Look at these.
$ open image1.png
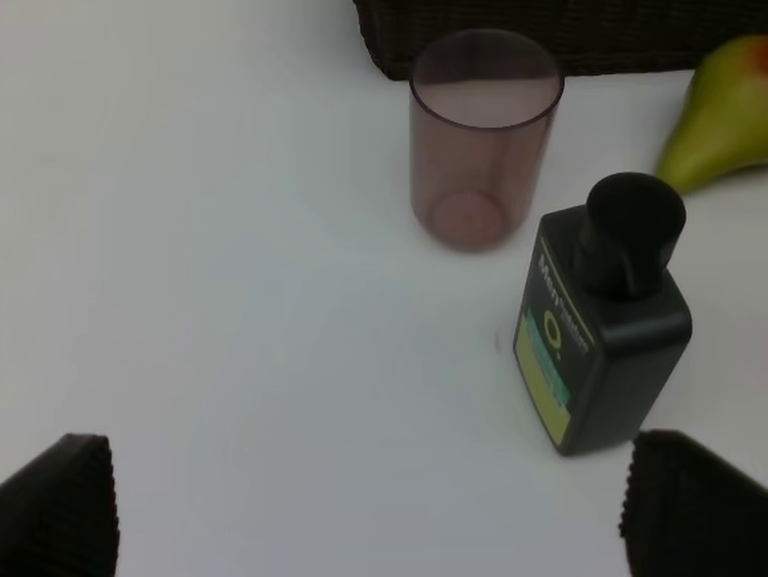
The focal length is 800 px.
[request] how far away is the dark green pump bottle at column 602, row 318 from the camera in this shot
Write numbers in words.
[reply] twenty-seven centimetres
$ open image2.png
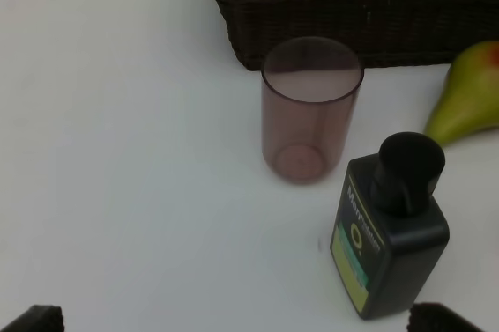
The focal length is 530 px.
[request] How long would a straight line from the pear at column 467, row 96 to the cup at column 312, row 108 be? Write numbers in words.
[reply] fourteen centimetres
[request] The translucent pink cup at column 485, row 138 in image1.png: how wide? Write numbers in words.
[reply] six centimetres
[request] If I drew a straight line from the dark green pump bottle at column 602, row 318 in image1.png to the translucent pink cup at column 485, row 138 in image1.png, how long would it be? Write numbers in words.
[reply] ten centimetres
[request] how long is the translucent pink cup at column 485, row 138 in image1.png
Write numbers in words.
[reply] eleven centimetres
